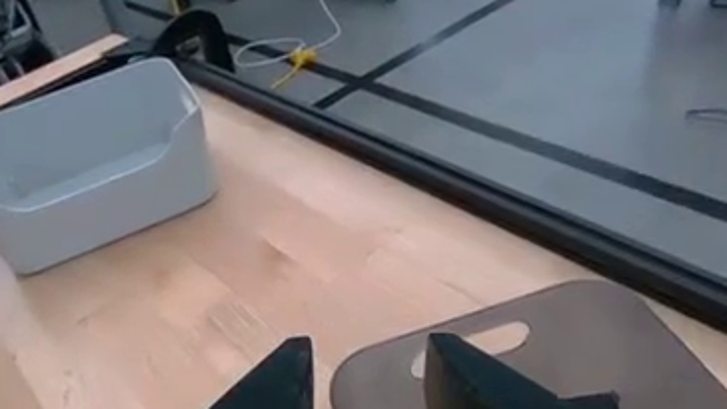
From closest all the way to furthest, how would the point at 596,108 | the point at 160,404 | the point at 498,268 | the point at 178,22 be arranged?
the point at 160,404 → the point at 498,268 → the point at 178,22 → the point at 596,108

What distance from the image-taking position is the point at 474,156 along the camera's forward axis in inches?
78.05

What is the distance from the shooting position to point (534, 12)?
273.6 centimetres

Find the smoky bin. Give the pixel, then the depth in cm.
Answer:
[602, 386], 29.7 cm

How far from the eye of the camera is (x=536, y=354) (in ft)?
0.99

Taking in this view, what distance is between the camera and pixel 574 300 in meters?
0.29

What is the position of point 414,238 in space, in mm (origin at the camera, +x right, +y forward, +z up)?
(34, 458, -24)

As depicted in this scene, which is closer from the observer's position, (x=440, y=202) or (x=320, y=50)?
(x=440, y=202)

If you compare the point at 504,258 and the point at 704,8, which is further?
the point at 704,8

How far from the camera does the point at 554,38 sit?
2527mm

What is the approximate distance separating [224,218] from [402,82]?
78.45 inches

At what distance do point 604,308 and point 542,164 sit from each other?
5.475 feet

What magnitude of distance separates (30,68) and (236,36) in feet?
3.58

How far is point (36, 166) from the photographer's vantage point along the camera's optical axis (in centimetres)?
56.3

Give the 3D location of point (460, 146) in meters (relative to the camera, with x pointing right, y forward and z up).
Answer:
(0.290, 2.035, 0.174)

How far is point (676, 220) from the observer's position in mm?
1627

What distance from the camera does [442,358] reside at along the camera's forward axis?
9.6 centimetres

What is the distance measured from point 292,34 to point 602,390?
9.289ft
